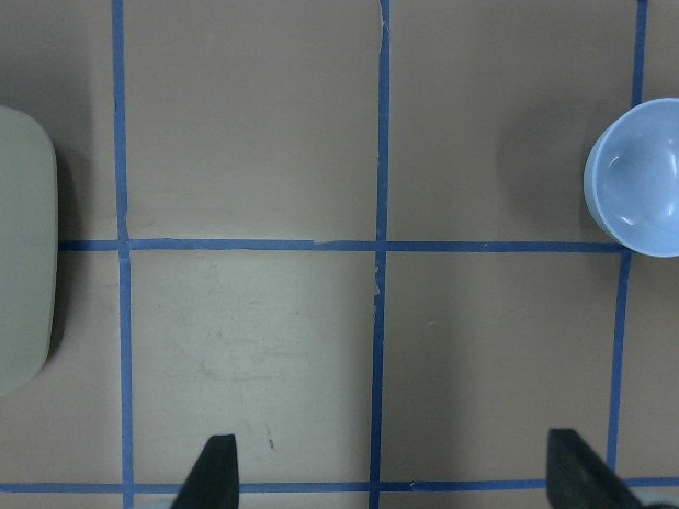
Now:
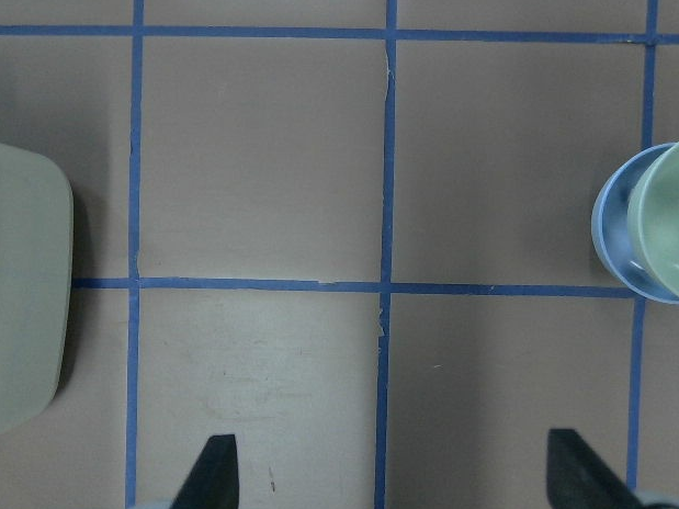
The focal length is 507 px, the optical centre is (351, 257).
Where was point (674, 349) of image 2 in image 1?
[658, 301]
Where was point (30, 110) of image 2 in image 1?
[3, 63]
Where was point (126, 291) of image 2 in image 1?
[116, 253]
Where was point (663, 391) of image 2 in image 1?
[647, 341]
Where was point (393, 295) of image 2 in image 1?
[388, 253]
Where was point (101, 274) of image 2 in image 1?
[88, 236]
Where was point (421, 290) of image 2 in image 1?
[416, 247]
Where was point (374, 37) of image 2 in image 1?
out of view
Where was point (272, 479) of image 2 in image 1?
[270, 437]
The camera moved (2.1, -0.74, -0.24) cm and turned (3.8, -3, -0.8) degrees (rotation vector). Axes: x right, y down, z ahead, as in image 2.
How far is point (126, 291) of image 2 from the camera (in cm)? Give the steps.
Match in image 1: (116, 253)
Lens distortion: small
Without the rotation = (116, 253) rotated by (-3.8, 3, 0.8) degrees = (147, 283)
Parallax in x = 147 - 126 = 21 px
Pixels from centre = 147 - 351 = -204 px
Depth = (focal length · move right - pixels from centre · move ahead) / parallax = (507 · 2.1 - (-204) · (-0.24)) / 21 = (1064.7 - 48.96) / 21 = 1015.74 / 21 = 48.4 cm
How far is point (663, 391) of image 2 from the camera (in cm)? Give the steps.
Match in image 1: (647, 341)
Lens distortion: small
Without the rotation = (647, 341) rotated by (-3.8, 3, 0.8) degrees = (687, 384)
Parallax in x = 687 - 663 = 24 px
Pixels from centre = 687 - 351 = 336 px
Depth = (focal length · move right - pixels from centre · move ahead) / parallax = (507 · 2.1 - 336 · (-0.24)) / 24 = (1064.7 - (-80.64)) / 24 = 1145.34 / 24 = 47.7 cm
